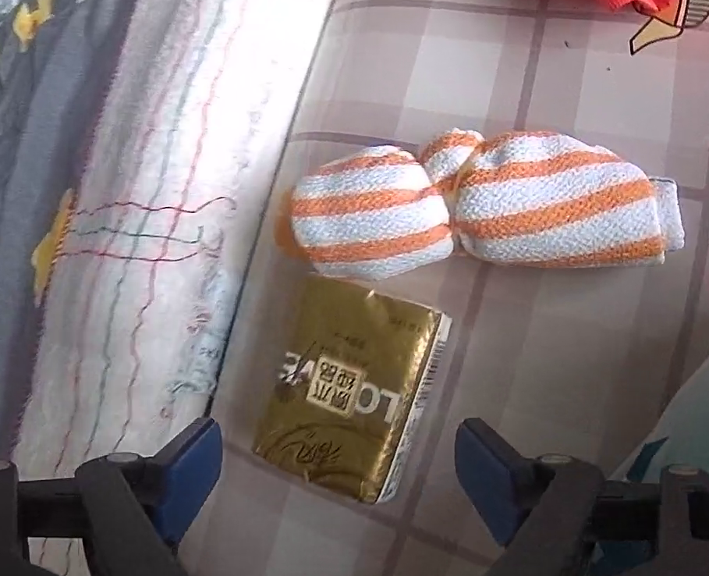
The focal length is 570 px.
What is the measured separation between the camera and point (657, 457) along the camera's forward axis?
15.7 cm

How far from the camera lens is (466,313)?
0.22 m

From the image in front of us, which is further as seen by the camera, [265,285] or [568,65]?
[265,285]

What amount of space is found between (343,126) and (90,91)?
0.19 m

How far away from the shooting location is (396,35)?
255 millimetres

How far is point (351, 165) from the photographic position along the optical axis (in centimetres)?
20.2

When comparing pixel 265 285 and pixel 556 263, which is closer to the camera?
pixel 556 263

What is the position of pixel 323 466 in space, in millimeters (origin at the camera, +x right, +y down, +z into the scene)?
(-11, 64, 204)

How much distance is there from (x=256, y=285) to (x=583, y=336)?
147 mm

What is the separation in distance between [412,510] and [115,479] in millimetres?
154

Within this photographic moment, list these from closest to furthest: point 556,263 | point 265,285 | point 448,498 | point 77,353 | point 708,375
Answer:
point 708,375 → point 556,263 → point 448,498 → point 77,353 → point 265,285

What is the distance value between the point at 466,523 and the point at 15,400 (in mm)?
240

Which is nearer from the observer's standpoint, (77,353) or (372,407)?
(372,407)

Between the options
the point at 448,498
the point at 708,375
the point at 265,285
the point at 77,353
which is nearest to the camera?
the point at 708,375

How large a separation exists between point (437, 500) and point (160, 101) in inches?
8.07

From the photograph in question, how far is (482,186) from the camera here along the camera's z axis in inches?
6.96

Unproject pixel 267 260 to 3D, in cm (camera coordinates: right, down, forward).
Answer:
(-4.0, -1.3, 26.6)

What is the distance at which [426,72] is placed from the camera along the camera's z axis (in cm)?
24.5

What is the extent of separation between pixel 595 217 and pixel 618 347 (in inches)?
2.00

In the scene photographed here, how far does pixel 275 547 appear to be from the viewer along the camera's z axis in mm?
239

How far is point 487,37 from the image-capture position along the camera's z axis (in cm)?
23.4

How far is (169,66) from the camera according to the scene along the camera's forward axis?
247mm

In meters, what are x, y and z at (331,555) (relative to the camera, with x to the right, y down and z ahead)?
(-0.009, 0.111, 0.225)
